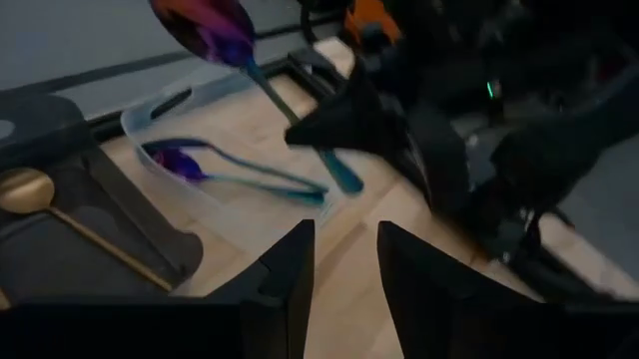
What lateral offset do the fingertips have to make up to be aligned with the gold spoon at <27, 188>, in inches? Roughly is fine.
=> 10 in to the left
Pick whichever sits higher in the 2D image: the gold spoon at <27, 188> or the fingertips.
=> the gold spoon at <27, 188>
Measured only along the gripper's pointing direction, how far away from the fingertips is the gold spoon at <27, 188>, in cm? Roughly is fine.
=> 15 cm
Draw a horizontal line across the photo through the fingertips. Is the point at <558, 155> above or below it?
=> above
